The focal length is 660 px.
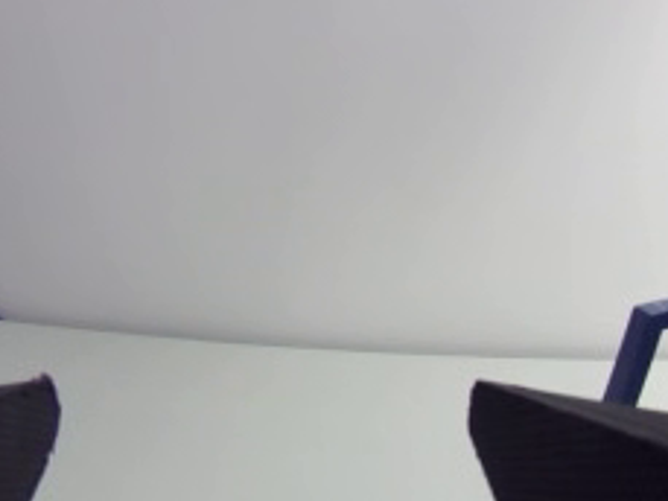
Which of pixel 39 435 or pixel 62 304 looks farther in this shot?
pixel 62 304

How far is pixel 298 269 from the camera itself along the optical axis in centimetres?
81.0

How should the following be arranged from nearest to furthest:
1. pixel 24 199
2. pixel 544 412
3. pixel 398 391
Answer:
pixel 544 412, pixel 398 391, pixel 24 199

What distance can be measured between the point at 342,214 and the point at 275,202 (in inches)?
3.24

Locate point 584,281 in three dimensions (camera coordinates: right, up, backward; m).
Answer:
(0.339, -0.042, -0.848)

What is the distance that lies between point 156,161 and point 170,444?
366 mm

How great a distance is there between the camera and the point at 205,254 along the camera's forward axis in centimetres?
79.6

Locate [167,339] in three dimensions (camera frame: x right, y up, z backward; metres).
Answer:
(-0.204, -0.111, -0.793)

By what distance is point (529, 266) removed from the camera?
0.836 metres

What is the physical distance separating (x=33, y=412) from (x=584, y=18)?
0.841 metres

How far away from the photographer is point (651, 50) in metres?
0.791

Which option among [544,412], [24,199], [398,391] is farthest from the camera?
[24,199]

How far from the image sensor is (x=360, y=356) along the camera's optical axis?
806 millimetres

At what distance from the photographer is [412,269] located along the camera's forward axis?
32.41 inches

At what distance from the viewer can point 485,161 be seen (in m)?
0.802

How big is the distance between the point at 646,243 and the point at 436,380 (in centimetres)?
36.5

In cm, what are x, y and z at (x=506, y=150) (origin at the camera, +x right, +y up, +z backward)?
(21.6, 12.4, -80.1)

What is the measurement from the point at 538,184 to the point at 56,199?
0.605m

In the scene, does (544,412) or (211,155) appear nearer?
(544,412)

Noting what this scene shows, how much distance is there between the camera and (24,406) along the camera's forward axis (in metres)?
0.088

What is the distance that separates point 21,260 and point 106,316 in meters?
0.132

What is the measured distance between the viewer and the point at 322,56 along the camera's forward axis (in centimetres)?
75.8

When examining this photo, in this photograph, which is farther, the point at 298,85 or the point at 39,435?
the point at 298,85
